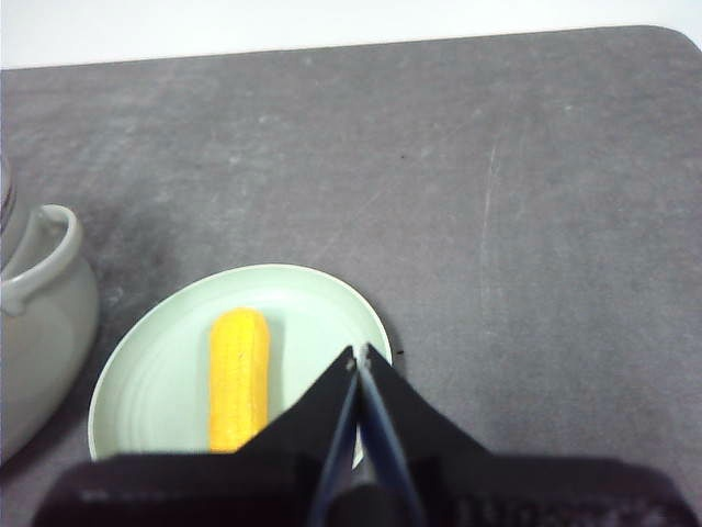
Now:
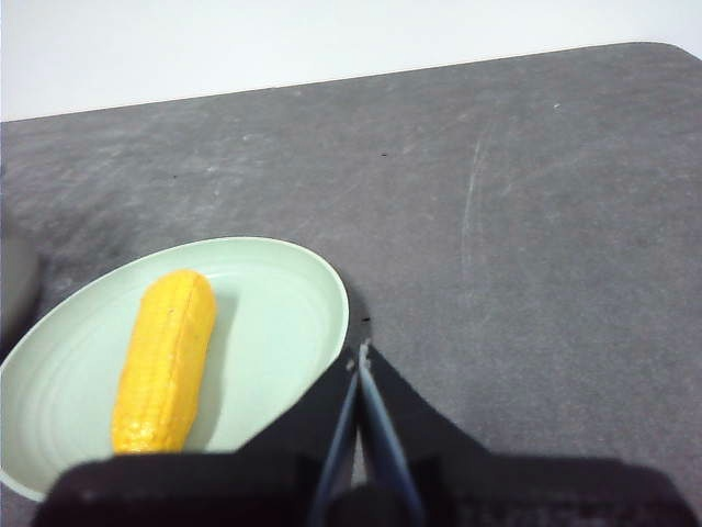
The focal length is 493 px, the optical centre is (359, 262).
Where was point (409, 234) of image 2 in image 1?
[433, 259]
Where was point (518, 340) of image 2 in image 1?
[530, 382]
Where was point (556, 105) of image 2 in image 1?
[567, 108]
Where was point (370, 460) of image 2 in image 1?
on the gripper
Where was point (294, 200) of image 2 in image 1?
[321, 208]
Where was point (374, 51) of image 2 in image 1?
[387, 18]
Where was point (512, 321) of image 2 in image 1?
[525, 362]
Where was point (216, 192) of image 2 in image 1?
[243, 191]
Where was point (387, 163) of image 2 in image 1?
[407, 168]
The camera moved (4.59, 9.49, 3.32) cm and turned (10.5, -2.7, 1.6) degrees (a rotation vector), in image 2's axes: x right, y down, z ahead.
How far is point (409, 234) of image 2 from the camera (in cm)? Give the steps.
Same point in image 1: (433, 259)
Lens distortion: small
Without the rotation = (433, 259) rotated by (-10.5, 2.7, -1.6) degrees = (460, 348)
Shift in y = 348 − 234 = 114 px
Pixels from centre = 348 − 262 = 86 px
Depth = (focal length × move down − pixels from centre × move ahead) ÷ shift = (493 × 9.49 − 86 × 3.32) ÷ 114 = (4678.57 − 285.52) ÷ 114 = 4393.05 ÷ 114 = 38.5 cm
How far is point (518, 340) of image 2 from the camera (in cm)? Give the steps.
Same point in image 1: (530, 382)
Lens distortion: small
Without the rotation = (530, 382) rotated by (-10.5, 2.7, -1.6) degrees = (574, 481)
Shift in y = 481 − 340 = 141 px
Pixels from centre = 481 − 262 = 219 px
Depth = (focal length × move down − pixels from centre × move ahead) ÷ shift = (493 × 9.49 − 219 × 3.32) ÷ 141 = (4678.57 − 727.08) ÷ 141 = 3951.49 ÷ 141 = 28.0 cm
